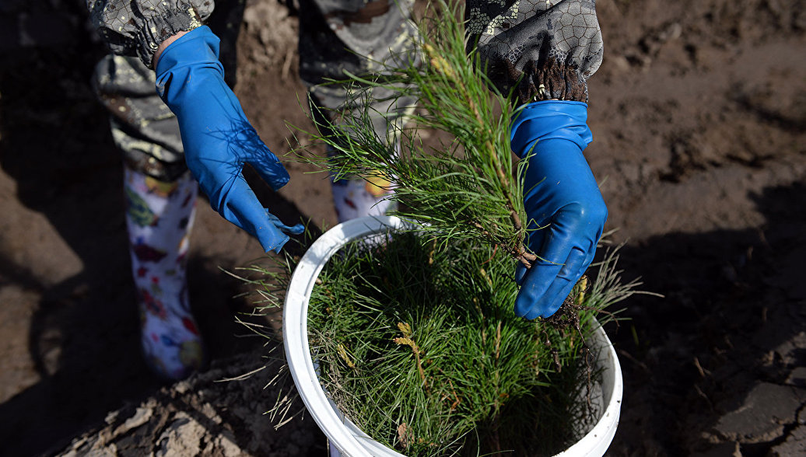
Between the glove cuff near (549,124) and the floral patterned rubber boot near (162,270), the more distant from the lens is the floral patterned rubber boot.
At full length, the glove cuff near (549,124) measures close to eighty millimetres.
